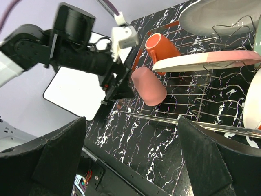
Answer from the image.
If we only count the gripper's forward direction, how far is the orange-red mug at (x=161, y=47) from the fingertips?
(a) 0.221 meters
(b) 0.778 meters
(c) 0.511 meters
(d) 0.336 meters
d
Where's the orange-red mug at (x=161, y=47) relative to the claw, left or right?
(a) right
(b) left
a
